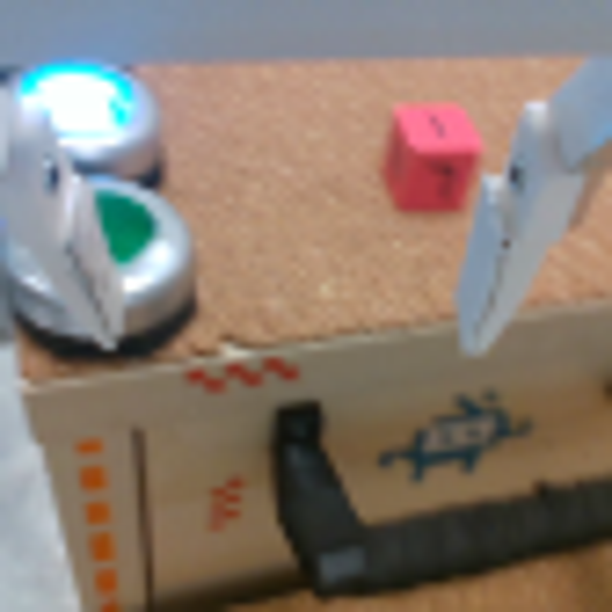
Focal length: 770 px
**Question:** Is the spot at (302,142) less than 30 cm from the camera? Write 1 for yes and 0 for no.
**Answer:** 0

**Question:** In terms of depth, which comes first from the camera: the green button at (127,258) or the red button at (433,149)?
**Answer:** The closer one is the green button.

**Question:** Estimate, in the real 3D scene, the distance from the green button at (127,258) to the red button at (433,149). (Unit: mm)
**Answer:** Looks like 147 mm.

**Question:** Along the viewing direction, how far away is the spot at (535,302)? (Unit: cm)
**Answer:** Looks like 34.6 cm.

